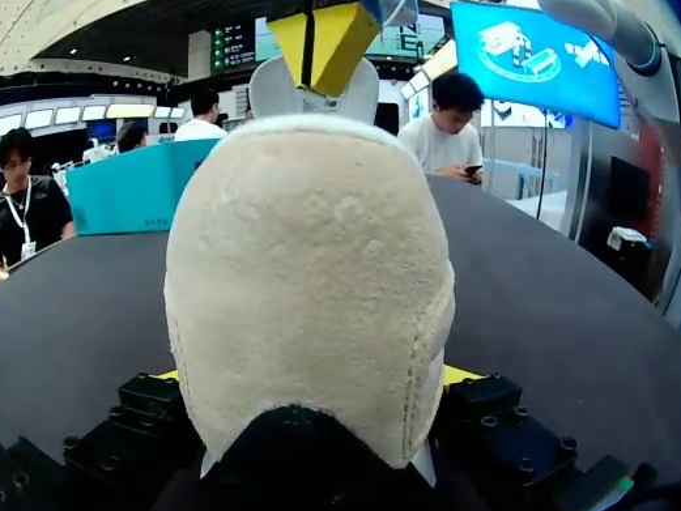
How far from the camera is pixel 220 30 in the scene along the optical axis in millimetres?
4737

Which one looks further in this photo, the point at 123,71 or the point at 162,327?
the point at 123,71

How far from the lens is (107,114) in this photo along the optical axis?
3.999 m

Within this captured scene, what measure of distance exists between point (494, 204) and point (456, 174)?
58.5 centimetres

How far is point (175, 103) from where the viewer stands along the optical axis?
597.4 cm

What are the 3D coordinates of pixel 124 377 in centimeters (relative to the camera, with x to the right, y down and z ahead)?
(-13.2, 7.6, 12.0)

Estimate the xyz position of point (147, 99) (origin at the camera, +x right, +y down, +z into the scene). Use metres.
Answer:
(-4.915, -4.083, 5.004)

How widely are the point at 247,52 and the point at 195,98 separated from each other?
5532 millimetres

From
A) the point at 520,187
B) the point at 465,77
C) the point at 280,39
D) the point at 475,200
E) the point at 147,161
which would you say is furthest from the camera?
the point at 520,187

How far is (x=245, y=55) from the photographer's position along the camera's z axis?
516.0 centimetres

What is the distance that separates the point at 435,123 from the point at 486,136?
3912 mm

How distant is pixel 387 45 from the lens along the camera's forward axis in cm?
504.6

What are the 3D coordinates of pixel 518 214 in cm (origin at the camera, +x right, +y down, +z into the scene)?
(36.0, -8.1, 47.1)

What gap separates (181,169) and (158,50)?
7337 mm

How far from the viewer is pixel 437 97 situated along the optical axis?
0.984 metres

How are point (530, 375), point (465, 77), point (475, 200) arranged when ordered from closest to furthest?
point (530, 375) < point (475, 200) < point (465, 77)

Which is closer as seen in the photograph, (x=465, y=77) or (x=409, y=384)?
(x=409, y=384)

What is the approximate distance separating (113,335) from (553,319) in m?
0.352

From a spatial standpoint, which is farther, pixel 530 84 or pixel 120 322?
pixel 530 84

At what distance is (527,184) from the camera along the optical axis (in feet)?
7.514

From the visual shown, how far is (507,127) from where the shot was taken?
3297 millimetres

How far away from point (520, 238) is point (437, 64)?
6.597 meters

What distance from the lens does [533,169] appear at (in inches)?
76.63
